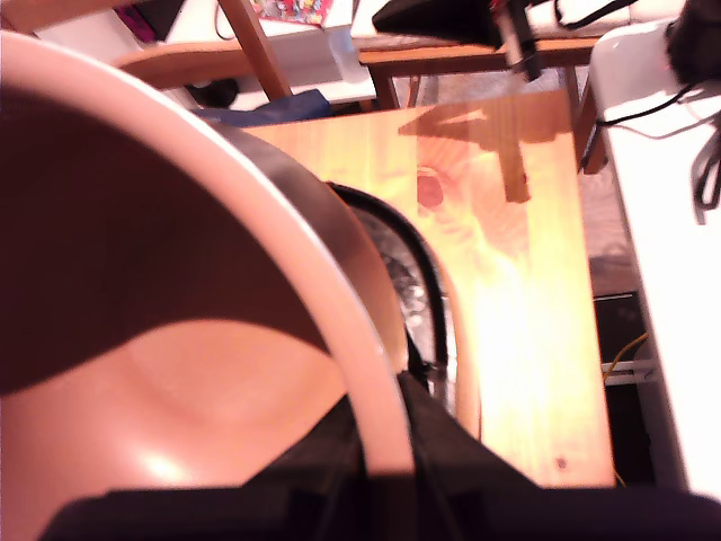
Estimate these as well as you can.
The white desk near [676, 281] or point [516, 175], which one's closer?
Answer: The white desk near [676, 281].
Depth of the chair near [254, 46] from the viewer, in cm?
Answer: About 68.0cm.
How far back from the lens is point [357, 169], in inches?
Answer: About 20.1in.
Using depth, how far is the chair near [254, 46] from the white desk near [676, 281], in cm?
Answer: About 56.8cm.
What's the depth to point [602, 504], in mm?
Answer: About 54mm.
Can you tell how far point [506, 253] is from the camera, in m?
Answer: About 0.449m.
